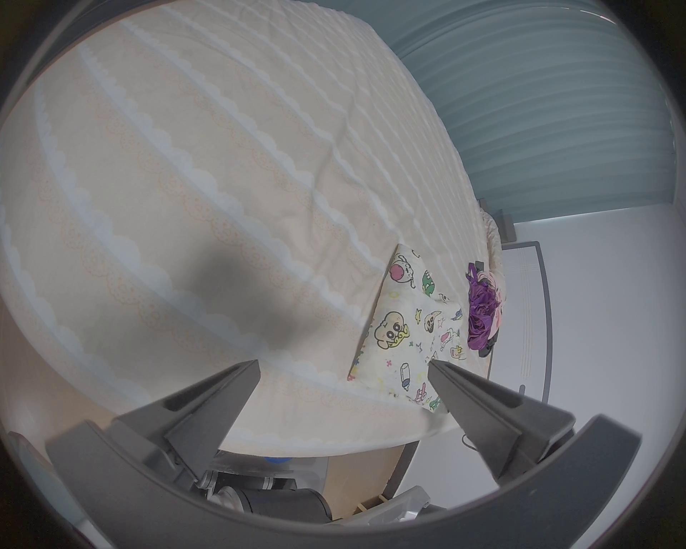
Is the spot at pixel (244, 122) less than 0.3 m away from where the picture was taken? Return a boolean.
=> True
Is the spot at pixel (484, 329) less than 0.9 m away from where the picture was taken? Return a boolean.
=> True
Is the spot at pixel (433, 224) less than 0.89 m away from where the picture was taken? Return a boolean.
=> True
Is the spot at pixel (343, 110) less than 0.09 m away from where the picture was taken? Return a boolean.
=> False
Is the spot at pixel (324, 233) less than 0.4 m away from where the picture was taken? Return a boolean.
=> True
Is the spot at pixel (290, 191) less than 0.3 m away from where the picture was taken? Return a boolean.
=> True
